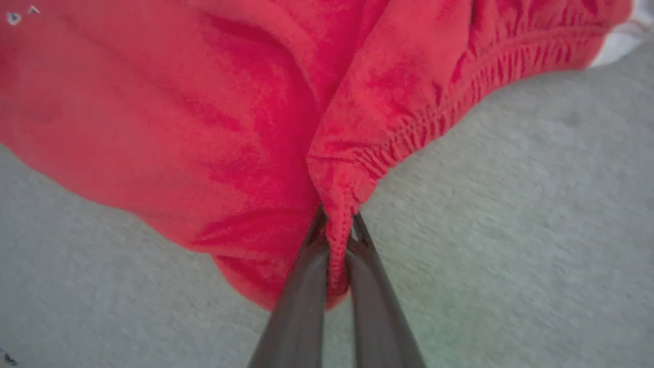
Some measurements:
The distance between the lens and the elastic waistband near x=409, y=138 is 99 millimetres.
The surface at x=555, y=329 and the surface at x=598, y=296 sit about 21 millimetres from each other.
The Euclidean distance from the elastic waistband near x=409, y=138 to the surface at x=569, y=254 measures 77 millimetres.
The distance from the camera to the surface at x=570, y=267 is 95 millimetres.
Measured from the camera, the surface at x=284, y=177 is 112 millimetres away.
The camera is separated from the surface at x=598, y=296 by 93 millimetres.
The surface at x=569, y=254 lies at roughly 95 millimetres from the camera.
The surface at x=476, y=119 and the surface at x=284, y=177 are 83 millimetres apart.
